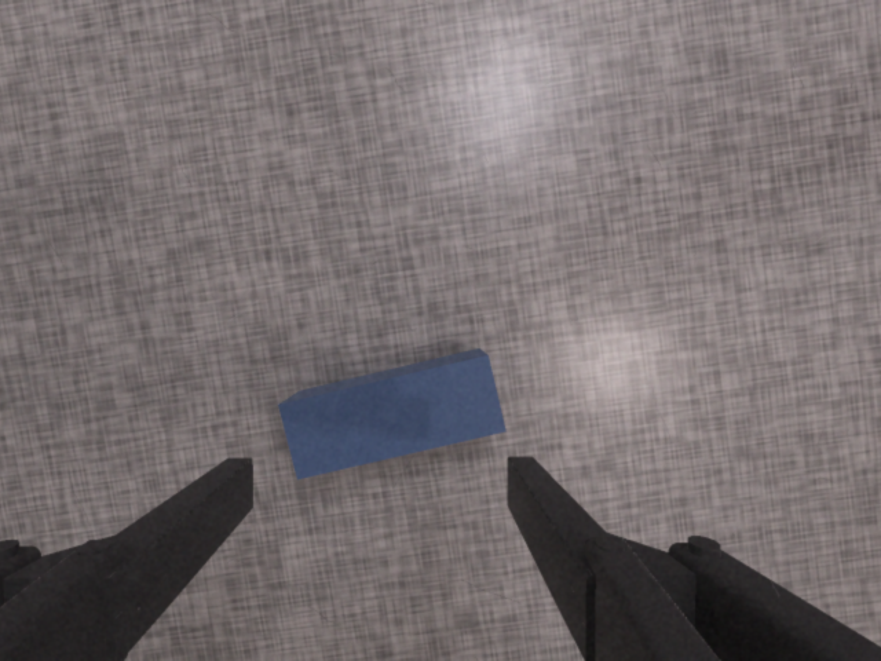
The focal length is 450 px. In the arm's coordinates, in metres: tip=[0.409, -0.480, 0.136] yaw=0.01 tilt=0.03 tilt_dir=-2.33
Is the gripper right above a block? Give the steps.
Block: pixel (391, 413)
Where the gripper would land: (393, 431)
Offset right in the picture ≈ 0.000 m
Offset up in the picture ≈ 0.007 m
Picture right, in the arm's axes = (cos(yaw), sin(yaw)) = (cos(0.01), sin(0.01)) = (1.000, 0.010)
Picture up, in the arm's axes = (-sin(yaw), cos(yaw)) = (-0.010, 1.000)
Move = offset right × picture right + offset up × picture up = 0.000 × (1.000, 0.010) + 0.007 × (-0.010, 1.000) = (0.000, 0.007) m
Goal = tip + move = (0.409, -0.480) + (0.000, 0.007) = (0.409, -0.473) m
Distance to move = √(0.000² + 0.007²) = 0.007 m
Lined up (within 0.02 m)? 0.007 < 0.02, so yes
